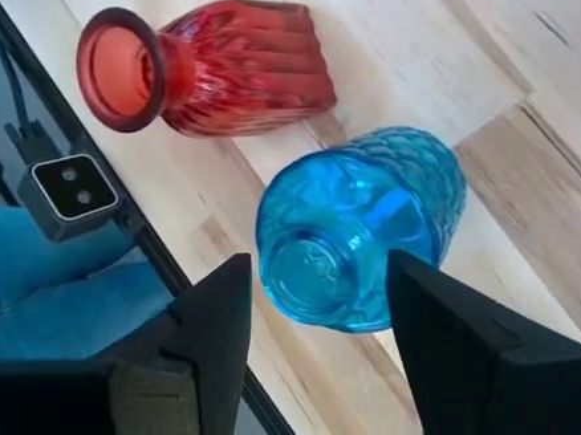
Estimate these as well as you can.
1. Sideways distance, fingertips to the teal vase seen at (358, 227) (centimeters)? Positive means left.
-1.2
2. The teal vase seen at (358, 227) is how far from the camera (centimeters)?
12.2
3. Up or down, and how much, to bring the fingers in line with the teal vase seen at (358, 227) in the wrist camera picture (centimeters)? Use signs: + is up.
+0.5
